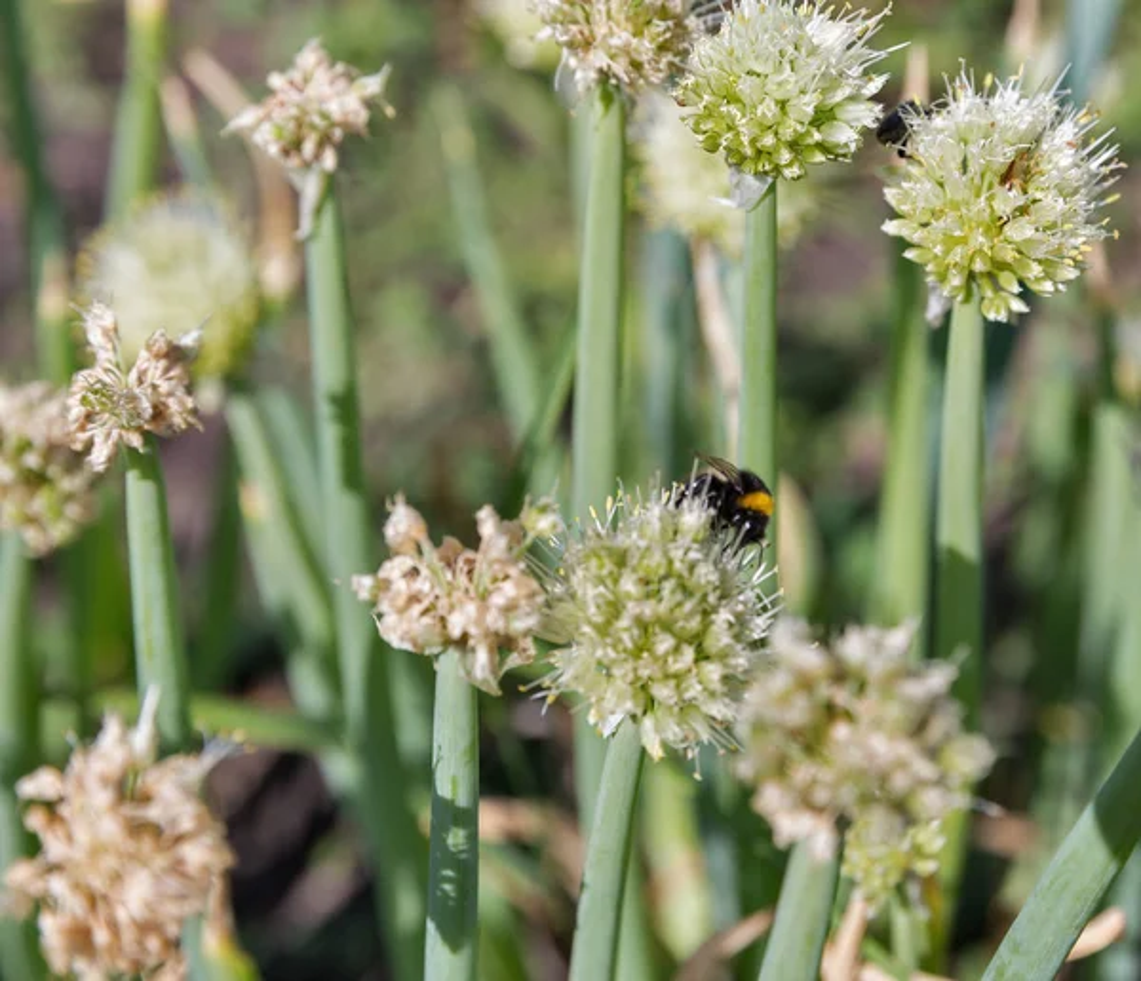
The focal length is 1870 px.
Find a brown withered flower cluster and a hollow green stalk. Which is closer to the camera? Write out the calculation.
Brown withered flower cluster: pixel (461, 590), depth ≈ 35.6 cm
Hollow green stalk: pixel (350, 618), depth ≈ 46.3 cm
Comparison: 35.6 < 46.3
Closer to the camera: brown withered flower cluster
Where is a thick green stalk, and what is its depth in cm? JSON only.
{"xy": [599, 360], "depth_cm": 43.0}
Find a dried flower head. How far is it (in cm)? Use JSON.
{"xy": [858, 751], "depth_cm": 31.6}
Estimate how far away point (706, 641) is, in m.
0.368
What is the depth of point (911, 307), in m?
0.513
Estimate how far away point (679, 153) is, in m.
0.573
